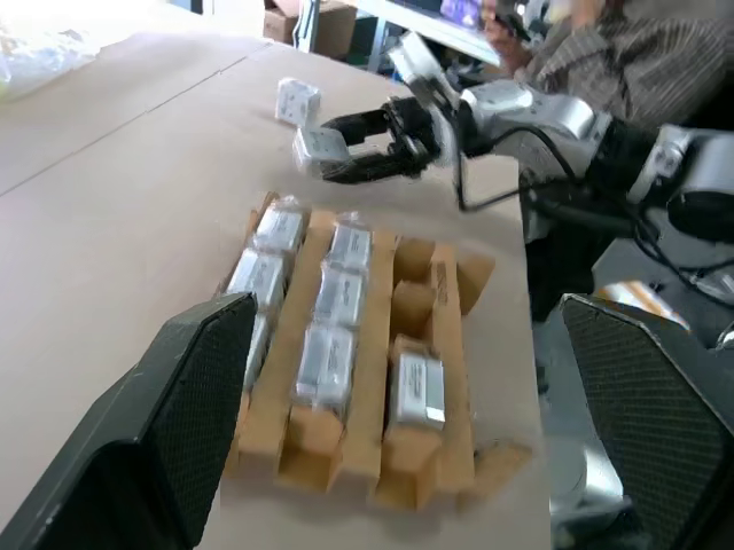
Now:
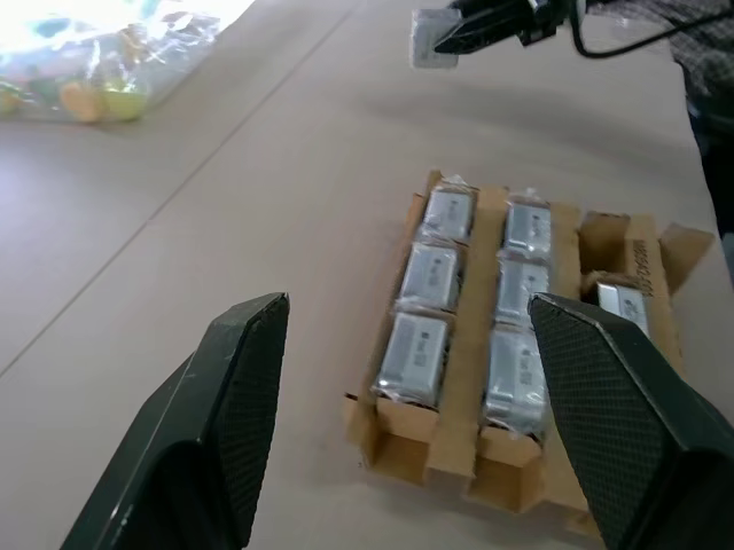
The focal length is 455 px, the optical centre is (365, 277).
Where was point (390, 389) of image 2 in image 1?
hidden
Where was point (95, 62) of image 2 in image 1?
out of view
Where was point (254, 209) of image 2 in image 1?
[100, 207]
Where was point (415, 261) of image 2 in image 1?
[243, 264]
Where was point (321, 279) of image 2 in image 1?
[157, 278]
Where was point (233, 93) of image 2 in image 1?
[104, 101]
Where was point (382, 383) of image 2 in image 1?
hidden
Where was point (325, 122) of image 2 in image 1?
[195, 142]
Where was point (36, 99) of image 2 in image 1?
out of view
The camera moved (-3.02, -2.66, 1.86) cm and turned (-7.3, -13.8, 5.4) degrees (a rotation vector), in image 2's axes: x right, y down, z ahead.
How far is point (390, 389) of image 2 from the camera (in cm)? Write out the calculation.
Match in image 1: hidden, so can't triangulate
Depth ~ 18.7 cm
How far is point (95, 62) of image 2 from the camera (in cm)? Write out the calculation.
Match in image 1: out of view, so can't triangulate
Depth ~ 32.9 cm
